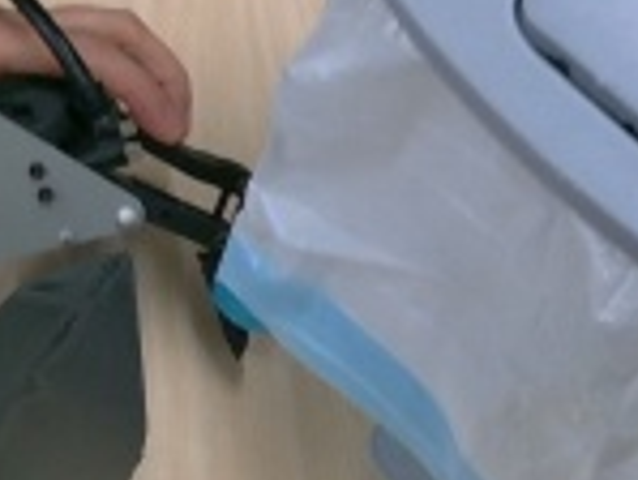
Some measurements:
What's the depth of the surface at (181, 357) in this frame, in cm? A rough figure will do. 38 cm.
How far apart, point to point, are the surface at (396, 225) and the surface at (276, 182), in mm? 34 mm.
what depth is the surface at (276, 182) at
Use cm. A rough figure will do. 20 cm.
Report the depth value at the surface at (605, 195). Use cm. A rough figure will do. 12 cm.
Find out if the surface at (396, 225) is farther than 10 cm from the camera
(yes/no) Yes.
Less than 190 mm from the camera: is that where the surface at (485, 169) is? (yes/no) Yes.
